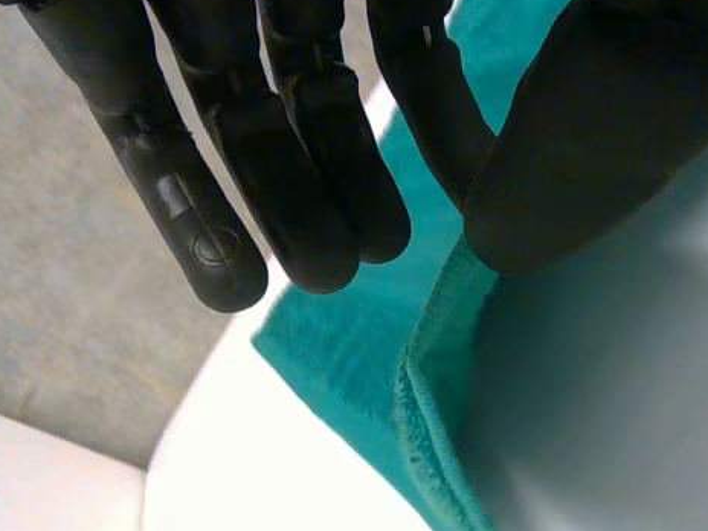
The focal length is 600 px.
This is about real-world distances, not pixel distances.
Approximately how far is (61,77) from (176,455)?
1.212 feet

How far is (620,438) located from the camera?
0.158 m

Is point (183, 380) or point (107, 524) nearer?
point (107, 524)

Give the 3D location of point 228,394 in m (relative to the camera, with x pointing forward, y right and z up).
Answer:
(0.515, -0.108, -0.111)

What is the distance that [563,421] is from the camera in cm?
17.7

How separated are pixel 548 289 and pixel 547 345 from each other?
2.3 cm

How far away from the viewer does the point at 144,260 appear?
2.055ft

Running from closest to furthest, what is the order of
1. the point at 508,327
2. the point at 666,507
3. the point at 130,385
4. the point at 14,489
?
the point at 666,507, the point at 508,327, the point at 14,489, the point at 130,385

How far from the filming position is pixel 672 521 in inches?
5.34

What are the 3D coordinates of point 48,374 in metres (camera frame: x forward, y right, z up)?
(0.620, -0.312, -0.112)

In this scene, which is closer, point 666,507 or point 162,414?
point 666,507

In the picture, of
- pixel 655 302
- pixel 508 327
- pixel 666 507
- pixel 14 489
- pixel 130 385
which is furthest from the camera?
pixel 130 385

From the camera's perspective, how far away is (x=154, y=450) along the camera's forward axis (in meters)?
0.656

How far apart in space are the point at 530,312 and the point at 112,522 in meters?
0.476

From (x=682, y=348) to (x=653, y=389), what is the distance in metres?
0.014

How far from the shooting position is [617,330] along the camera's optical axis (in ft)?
0.581

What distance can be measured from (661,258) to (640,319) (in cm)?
2.1

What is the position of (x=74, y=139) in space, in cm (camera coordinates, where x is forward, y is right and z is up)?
(58.9, -26.6, 11.9)

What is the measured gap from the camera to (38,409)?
624mm

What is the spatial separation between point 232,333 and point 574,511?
503 millimetres

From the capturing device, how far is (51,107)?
57.9 centimetres

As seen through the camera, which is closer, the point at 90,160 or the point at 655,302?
the point at 655,302

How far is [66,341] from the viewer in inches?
24.37
